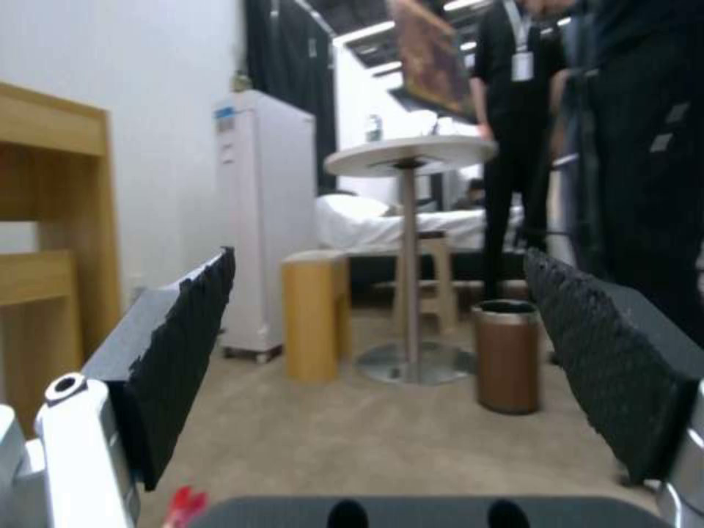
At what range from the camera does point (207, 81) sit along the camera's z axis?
1953 millimetres

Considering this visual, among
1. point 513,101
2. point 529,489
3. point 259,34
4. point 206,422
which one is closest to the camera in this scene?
point 529,489

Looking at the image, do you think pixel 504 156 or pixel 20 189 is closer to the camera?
pixel 20 189

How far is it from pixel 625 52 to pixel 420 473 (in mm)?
871

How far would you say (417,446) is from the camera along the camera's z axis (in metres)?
0.969

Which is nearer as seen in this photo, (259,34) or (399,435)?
(399,435)

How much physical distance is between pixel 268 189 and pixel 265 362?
0.607 metres

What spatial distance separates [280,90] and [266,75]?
6.04 inches

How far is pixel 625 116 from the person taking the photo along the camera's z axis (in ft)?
2.646

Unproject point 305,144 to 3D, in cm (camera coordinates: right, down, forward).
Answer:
(-24.5, -46.0, 181.6)

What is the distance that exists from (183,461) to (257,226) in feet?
2.626

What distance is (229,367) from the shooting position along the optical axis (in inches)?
66.40

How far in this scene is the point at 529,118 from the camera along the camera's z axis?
1657mm

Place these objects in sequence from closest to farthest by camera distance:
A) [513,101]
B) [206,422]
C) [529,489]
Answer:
[529,489] < [206,422] < [513,101]

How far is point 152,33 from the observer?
1668 mm

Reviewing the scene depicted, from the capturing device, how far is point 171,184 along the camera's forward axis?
5.737ft

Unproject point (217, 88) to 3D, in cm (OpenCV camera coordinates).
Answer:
(-76.9, -74.7, 200.7)

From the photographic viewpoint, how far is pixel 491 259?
1895 mm

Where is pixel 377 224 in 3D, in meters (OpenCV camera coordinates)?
(0.162, -0.203, 2.440)

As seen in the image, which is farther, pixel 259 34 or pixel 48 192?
pixel 259 34

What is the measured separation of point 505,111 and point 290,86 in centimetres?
154.6

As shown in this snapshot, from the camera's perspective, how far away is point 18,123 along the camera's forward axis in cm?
77.1

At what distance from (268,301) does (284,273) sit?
25.3cm
